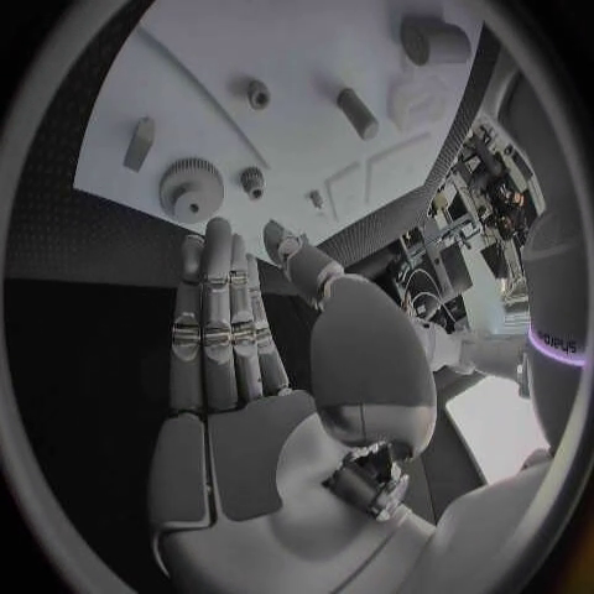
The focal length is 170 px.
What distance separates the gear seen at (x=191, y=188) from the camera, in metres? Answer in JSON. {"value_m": 0.117}
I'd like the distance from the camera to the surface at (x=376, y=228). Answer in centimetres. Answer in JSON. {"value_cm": 44.2}
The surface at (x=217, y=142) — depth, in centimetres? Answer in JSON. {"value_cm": 10.5}
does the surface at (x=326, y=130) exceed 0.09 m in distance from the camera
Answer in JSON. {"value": true}
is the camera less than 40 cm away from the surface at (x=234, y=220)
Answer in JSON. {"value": true}
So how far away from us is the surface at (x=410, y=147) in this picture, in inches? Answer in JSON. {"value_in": 6.7}
